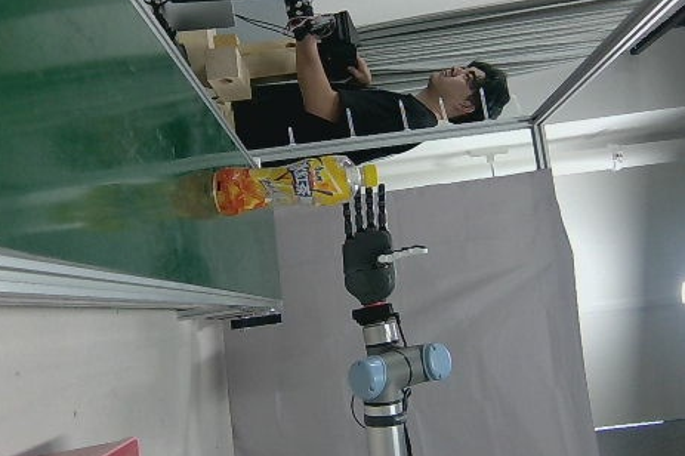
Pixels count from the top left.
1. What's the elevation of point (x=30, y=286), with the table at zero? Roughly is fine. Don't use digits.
Zero millimetres.
